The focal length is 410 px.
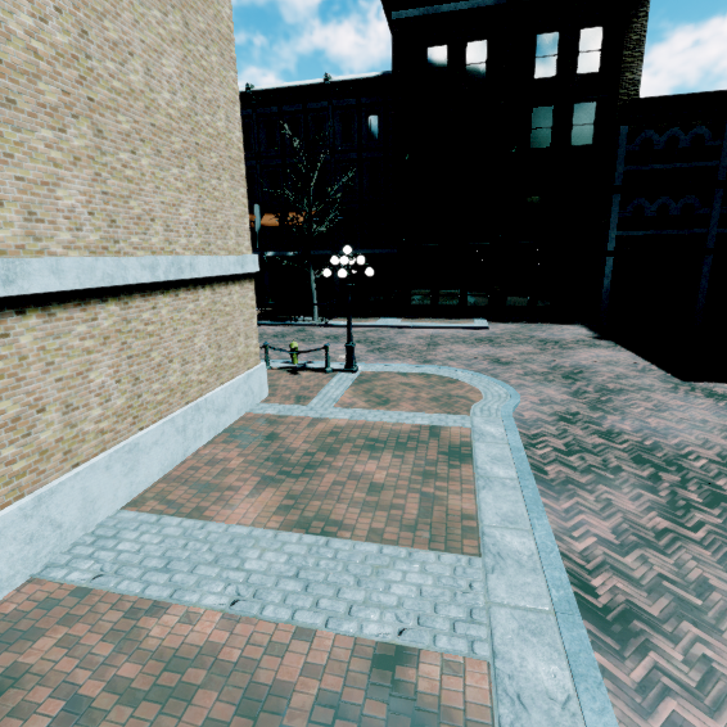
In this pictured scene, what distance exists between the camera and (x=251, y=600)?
171 inches

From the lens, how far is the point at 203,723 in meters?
3.27

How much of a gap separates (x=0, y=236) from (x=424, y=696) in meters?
5.98

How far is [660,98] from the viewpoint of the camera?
16925mm

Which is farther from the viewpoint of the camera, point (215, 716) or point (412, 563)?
point (412, 563)

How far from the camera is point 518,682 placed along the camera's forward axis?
348 centimetres

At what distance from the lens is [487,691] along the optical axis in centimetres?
344

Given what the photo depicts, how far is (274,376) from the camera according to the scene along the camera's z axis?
12.2 metres

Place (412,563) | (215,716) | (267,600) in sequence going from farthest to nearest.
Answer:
(412,563) → (267,600) → (215,716)

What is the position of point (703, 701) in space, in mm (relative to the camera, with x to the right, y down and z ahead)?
(2766, 2750, 3449)

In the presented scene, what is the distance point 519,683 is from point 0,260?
248 inches

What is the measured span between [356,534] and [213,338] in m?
4.93

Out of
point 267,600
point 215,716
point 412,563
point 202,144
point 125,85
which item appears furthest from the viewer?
point 202,144

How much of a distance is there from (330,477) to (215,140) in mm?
6797

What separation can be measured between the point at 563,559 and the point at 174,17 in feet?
32.7

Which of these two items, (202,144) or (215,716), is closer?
(215,716)

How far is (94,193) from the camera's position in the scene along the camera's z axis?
5.38 meters

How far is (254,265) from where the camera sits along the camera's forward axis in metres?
9.57

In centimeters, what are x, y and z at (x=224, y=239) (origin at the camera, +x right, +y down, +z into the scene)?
(-289, -258, 844)

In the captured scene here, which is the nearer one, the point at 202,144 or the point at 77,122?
the point at 77,122

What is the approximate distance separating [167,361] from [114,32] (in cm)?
477

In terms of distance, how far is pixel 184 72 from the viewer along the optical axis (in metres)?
6.98

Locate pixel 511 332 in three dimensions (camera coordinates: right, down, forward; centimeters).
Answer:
(678, -147, 1876)
